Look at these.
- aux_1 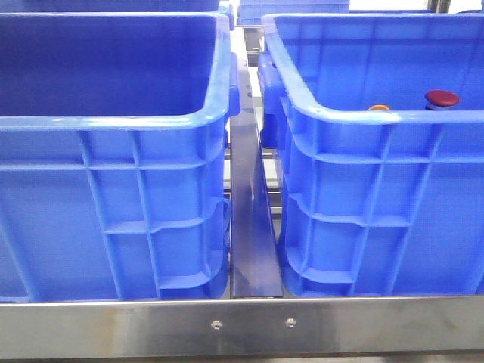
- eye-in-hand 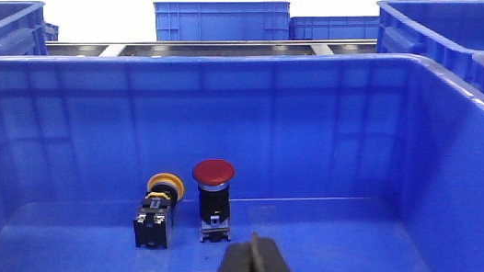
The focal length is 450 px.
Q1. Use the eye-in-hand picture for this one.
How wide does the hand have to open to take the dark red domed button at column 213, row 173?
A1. 4 cm

